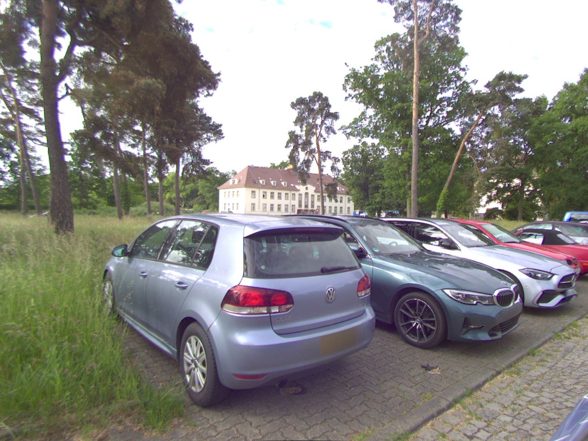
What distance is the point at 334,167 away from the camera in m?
62.3

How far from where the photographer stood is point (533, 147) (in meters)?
53.6

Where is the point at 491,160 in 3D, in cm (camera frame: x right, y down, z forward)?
(2522, -738, 4603)

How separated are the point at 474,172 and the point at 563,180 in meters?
17.0

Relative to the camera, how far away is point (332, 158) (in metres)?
61.3

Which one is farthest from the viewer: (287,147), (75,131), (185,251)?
(287,147)

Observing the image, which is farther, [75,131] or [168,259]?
[75,131]

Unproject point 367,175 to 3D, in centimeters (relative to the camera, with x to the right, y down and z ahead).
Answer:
(1543, -921, 7620)

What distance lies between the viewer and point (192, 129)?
336 inches

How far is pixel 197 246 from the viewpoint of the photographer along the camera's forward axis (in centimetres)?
327

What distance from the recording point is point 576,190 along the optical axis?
5106cm

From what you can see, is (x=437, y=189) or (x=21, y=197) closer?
(x=21, y=197)

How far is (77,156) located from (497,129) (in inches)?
1859

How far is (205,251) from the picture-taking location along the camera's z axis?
10.5ft

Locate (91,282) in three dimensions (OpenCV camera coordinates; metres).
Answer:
(-3.02, 0.89, 5.52)

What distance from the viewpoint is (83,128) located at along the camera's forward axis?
9.82 metres

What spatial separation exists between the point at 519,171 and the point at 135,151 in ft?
184

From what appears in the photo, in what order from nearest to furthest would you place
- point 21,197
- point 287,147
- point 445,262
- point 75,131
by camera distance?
point 445,262
point 75,131
point 21,197
point 287,147

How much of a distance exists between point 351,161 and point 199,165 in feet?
123

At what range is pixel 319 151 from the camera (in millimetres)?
60763

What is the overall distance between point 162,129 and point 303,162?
54030 millimetres

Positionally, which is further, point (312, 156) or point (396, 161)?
point (312, 156)

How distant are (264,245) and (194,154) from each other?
48.5 metres
